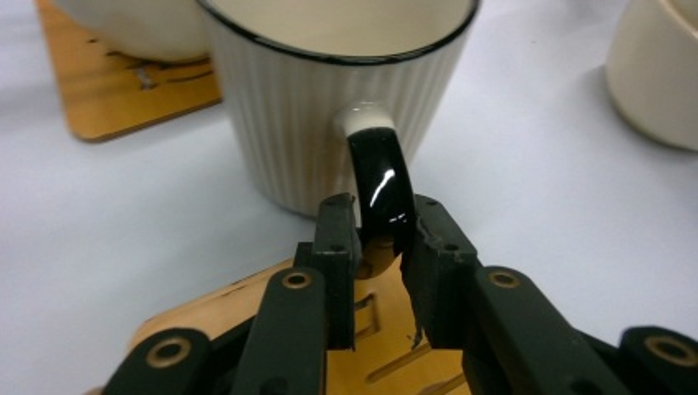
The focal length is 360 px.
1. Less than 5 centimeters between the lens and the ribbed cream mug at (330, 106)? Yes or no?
No.
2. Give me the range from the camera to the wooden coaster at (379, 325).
14.5 centimeters.
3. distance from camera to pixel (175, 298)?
14.9 centimeters.
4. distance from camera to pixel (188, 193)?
17.2 centimeters.
